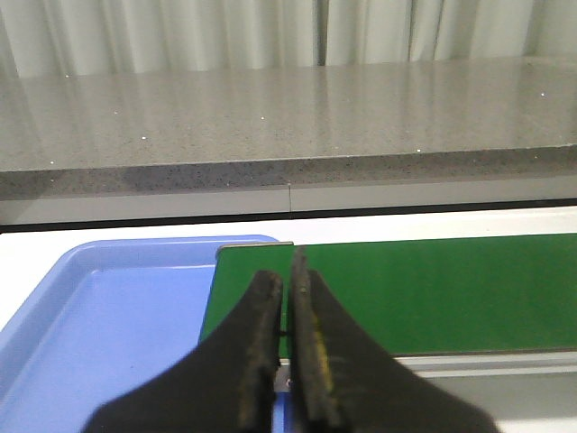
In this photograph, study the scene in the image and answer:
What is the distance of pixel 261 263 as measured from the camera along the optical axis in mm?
428

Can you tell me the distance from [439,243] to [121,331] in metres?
0.33

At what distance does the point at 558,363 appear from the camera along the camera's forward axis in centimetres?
31.5

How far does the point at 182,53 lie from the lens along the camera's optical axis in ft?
3.73

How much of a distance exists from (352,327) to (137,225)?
23.99 inches

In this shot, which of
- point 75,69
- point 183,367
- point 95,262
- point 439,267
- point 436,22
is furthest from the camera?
point 75,69

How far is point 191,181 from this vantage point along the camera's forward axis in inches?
24.14

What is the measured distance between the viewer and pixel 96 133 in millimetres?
735

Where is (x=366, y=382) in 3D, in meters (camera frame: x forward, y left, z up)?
(0.067, -0.012, -0.028)

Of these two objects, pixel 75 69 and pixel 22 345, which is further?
pixel 75 69

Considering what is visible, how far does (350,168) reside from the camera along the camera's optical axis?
1.984ft

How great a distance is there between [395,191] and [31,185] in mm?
504

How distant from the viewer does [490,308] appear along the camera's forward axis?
1.160 ft

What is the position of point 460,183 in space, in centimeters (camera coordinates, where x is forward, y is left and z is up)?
(61.4, -23.7, 1.8)

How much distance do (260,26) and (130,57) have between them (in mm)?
345

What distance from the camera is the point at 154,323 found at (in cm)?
45.4

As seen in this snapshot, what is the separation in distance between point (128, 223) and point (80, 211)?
6.7 cm

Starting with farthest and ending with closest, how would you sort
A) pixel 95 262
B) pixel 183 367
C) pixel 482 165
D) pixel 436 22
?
1. pixel 436 22
2. pixel 482 165
3. pixel 95 262
4. pixel 183 367

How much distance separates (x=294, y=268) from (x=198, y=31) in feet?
3.62

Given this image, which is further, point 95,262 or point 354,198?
point 354,198

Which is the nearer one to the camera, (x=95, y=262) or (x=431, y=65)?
(x=95, y=262)

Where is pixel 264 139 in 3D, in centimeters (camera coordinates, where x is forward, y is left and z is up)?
(67.1, 3.8, 8.7)

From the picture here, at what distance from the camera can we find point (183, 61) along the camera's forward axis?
3.771 ft
